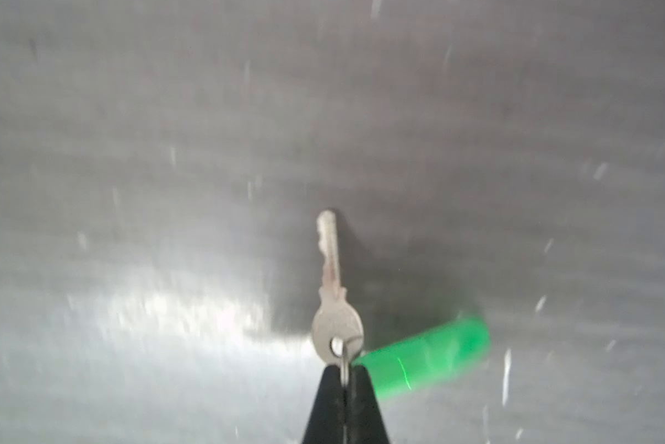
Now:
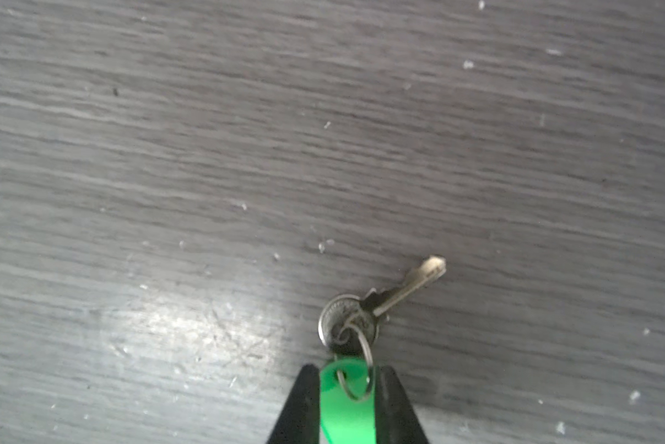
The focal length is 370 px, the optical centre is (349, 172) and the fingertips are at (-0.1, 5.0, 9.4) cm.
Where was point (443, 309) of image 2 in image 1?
[369, 238]
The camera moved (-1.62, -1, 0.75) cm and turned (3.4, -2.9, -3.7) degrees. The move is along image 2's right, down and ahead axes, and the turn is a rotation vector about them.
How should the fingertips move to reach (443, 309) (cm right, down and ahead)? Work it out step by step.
In image 1: (369, 238)
Lens distortion: small
Corrected for the turn = (369, 238) rotated by (-3.4, 2.9, 3.7) degrees = (383, 263)
Parallax in x = 383 - 443 = -60 px
Pixels from centre = 383 - 349 = 34 px
Depth = (focal length * move right - pixels from centre * move ahead) / parallax = (370 * (-1.62) - 34 * 0.75) / (-60) = (-599.4 - 25.5) / (-60) = -624.9 / (-60) = 10.4 cm
Right of the camera: about 2.7 cm
Down from the camera: about 3.6 cm
Offset = (right, down, depth) - fingertips = (2.7, 3.6, 10.4) - (-0.1, 5.0, 9.4) = (2.8, -1.4, 1.0) cm
Between the fingers? maybe
